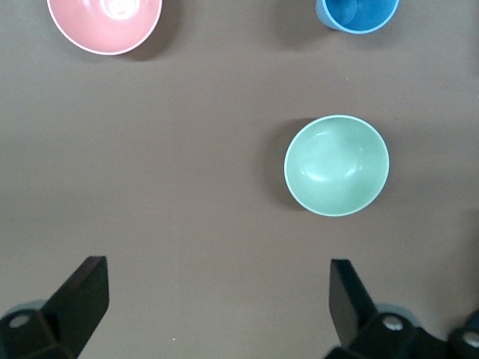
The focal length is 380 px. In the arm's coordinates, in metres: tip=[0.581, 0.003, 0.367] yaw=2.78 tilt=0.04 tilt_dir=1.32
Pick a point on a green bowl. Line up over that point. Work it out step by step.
Green bowl: pixel (337, 157)
Where the gripper would land: (235, 131)
Gap right in the picture ≈ 0.143 m
Gap up in the picture ≈ -0.039 m
Picture right, in the arm's axes = (cos(yaw), sin(yaw)) = (cos(2.78), sin(2.78)) = (-0.935, 0.354)
Picture up, in the arm's axes = (-sin(yaw), cos(yaw)) = (-0.354, -0.935)
Move = gap right × picture right + gap up × picture up = 0.143 × (-0.935, 0.354) + (-0.039) × (-0.354, -0.935) = (-0.120, 0.087) m
New position = tip + move = (0.581, 0.003) + (-0.120, 0.087) = (0.461, 0.090) m
Length of the move = √((-0.120)² + 0.087²) = 0.148 m
Lined up before moving (within 0.02 m)? 0.148 ≥ 0.02, so no
